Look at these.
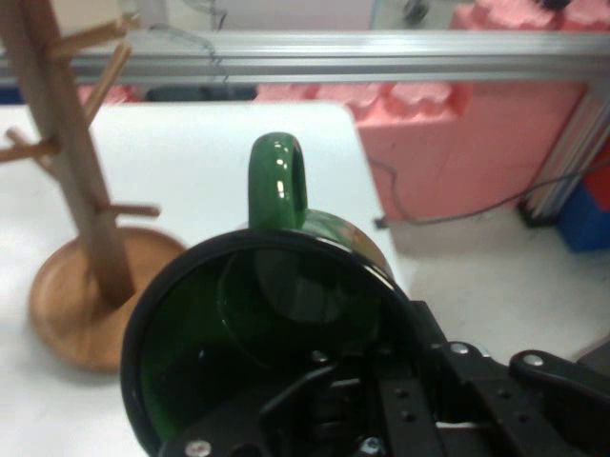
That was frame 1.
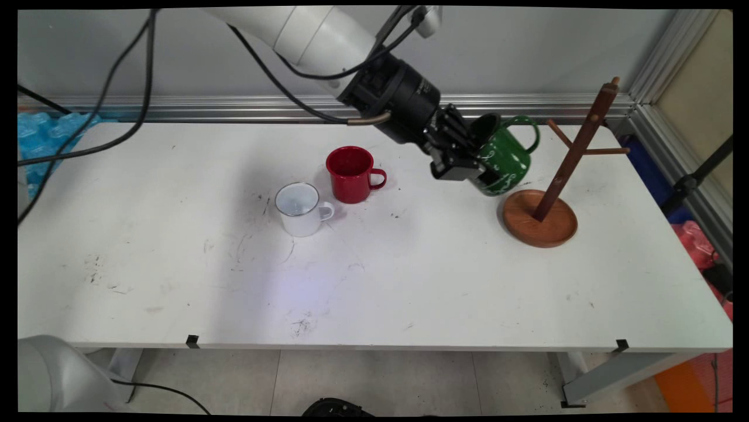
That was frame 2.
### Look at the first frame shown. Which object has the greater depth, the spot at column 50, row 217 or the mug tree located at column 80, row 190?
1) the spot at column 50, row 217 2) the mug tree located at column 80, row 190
1

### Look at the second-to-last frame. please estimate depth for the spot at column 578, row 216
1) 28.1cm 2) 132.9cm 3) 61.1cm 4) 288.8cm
2

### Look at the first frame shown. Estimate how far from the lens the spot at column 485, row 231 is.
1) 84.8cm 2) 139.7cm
2

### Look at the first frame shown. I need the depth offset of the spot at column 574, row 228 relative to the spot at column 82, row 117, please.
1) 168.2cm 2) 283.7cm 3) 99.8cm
3

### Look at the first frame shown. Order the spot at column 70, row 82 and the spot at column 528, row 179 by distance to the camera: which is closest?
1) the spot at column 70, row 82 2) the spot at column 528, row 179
1

